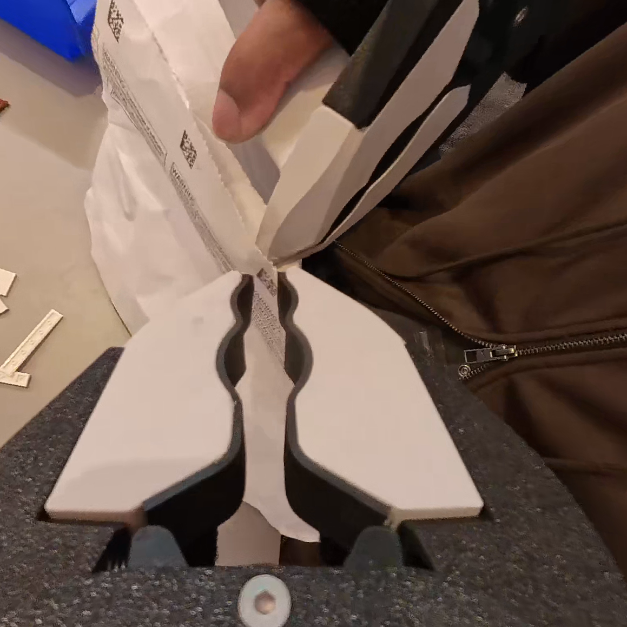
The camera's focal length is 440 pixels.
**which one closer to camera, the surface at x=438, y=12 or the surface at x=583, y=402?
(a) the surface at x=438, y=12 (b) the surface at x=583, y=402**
a

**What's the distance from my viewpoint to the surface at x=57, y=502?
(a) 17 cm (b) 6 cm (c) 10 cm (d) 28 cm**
b

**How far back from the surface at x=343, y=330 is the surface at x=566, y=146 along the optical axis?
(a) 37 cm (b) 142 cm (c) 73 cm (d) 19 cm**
d

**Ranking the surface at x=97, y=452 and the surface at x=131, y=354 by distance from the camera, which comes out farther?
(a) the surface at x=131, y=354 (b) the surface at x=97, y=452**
a

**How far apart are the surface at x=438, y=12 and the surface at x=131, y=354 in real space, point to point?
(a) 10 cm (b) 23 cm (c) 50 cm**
a

